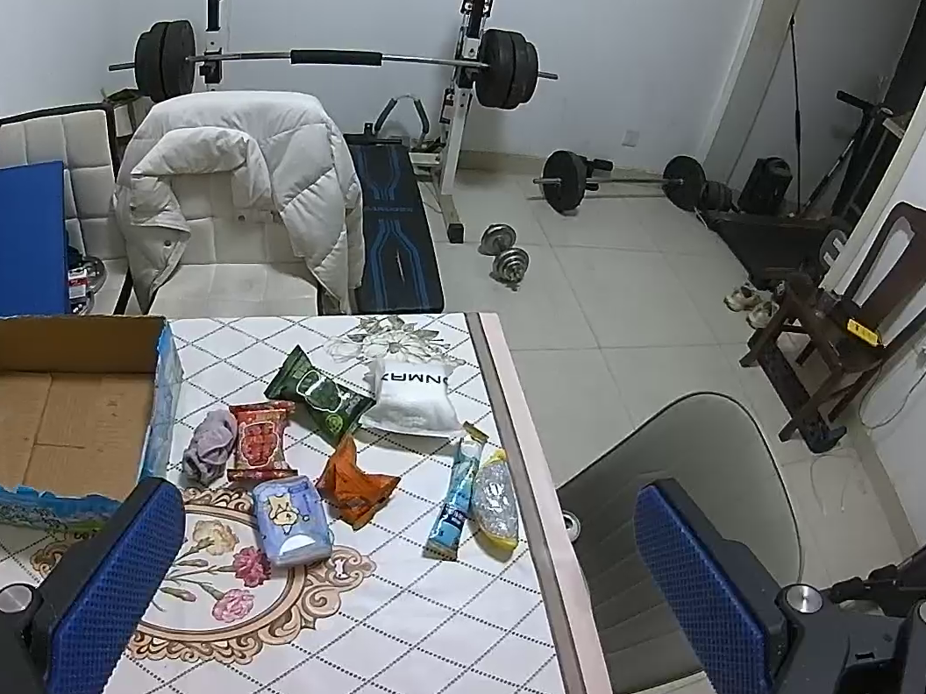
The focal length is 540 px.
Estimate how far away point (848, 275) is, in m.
1.598
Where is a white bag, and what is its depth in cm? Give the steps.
Position in the image: (413, 402)
Edges: (410, 434), (417, 363)
Size in pixels = √((417 − 410)² + (434 − 363)²) = 71 px
Real size ≈ 9.7 cm
Depth = focal length × real size / size in pixels = 540 × 9.7 / 71 = 73.8 cm
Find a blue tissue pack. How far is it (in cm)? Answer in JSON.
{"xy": [289, 523], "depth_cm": 57.0}
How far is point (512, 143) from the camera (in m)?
2.510
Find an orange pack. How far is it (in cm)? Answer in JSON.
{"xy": [356, 483], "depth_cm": 59.6}
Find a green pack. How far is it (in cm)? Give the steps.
Position in the image: (317, 402)
Edges: (278, 371), (355, 424)
Size in pixels = √((355 − 278)² + (424 − 371)²) = 93 px
Real size ≈ 12.5 cm
Depth = focal length × real size / size in pixels = 540 × 12.5 / 93 = 72.6 cm
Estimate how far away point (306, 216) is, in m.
1.210
